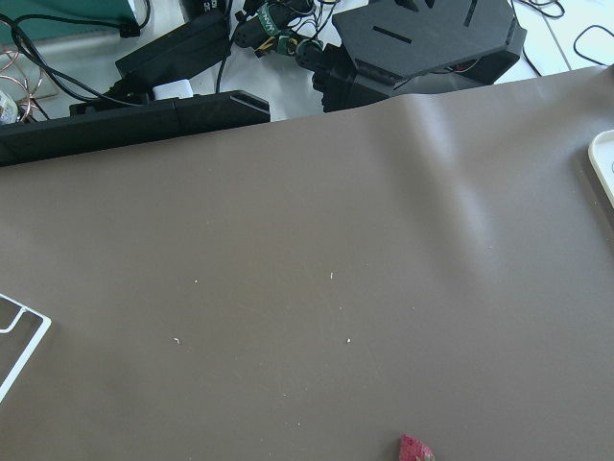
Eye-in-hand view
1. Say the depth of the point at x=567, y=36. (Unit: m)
0.765 m
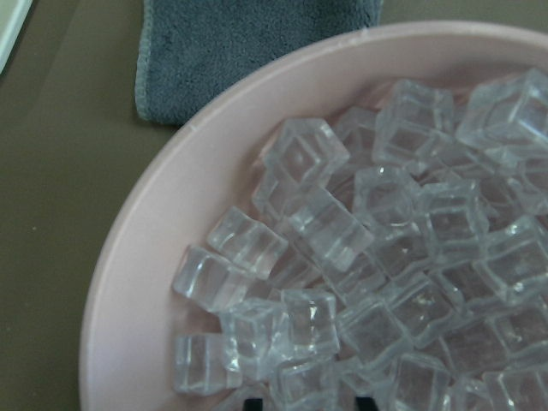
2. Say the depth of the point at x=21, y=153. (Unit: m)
0.212 m
